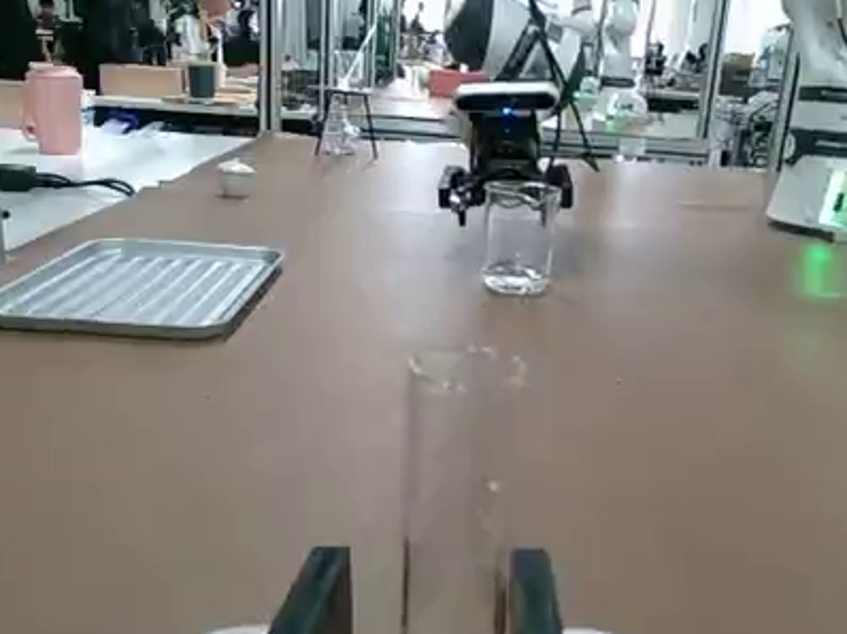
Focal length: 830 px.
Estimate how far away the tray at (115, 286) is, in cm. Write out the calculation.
Real size ≈ 20.4 cm
Edges: (13, 281), (257, 294)
Apparent size = √((257 − 13)² + (294 − 281)²) = 244 px
Depth = focal length × real size ÷ apparent size = 830 × 20.4 ÷ 244 = 69.4 cm
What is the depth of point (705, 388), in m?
0.606
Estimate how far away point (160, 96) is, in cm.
255.4
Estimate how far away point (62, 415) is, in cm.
48.8
